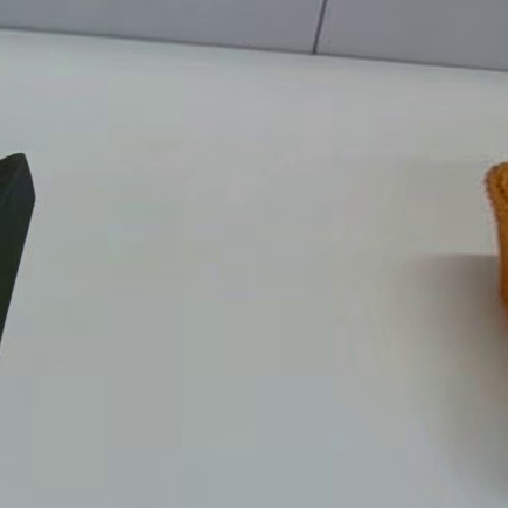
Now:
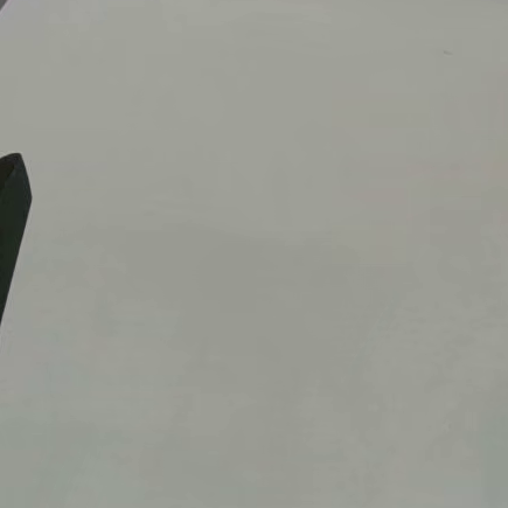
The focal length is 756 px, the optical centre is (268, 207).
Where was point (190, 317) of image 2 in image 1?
[53, 417]
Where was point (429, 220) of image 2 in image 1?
[265, 310]
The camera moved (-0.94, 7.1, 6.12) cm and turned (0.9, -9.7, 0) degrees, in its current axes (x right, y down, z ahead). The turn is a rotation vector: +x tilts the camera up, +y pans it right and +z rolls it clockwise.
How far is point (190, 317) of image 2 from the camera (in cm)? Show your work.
In image 1: (53, 417)
Lens distortion: small
Without the rotation = (53, 417) rotated by (-0.9, 9.7, 0) degrees = (186, 423)
Shift in y = 423 - 317 = 106 px
Pixels from centre = 423 - 207 = 216 px
Depth = (focal length * move down - pixels from centre * move ahead) / shift = (756 * 7.1 - 216 * 6.12) / 106 = (5367.6 - 1321.92) / 106 = 4045.68 / 106 = 38.2 cm
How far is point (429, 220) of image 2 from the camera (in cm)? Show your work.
In image 1: (265, 310)
Lens distortion: small
Without the rotation = (265, 310) rotated by (-0.9, 9.7, 0) degrees = (394, 324)
Shift in y = 324 - 220 = 104 px
Pixels from centre = 324 - 207 = 117 px
Depth = (focal length * move down - pixels from centre * move ahead) / shift = (756 * 7.1 - 117 * 6.12) / 104 = (5367.6 - 716.04) / 104 = 4651.56 / 104 = 44.7 cm
